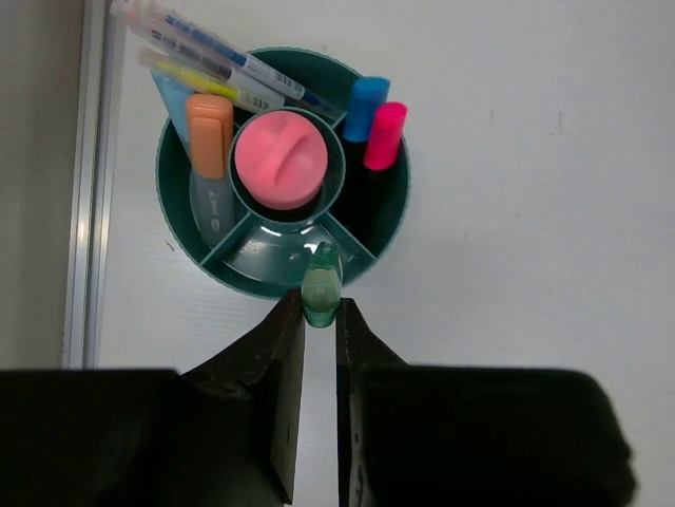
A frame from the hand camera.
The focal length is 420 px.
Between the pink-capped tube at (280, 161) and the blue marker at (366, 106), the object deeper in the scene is the blue marker.
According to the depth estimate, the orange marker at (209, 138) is 206 millimeters from the camera.
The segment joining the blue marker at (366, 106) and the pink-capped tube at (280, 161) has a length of 78 millimeters.
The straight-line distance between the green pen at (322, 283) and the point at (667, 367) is 404 millimeters.
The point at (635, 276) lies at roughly 374 millimeters from the camera.
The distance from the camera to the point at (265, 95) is 239 millimeters.
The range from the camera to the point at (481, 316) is 357 millimeters.
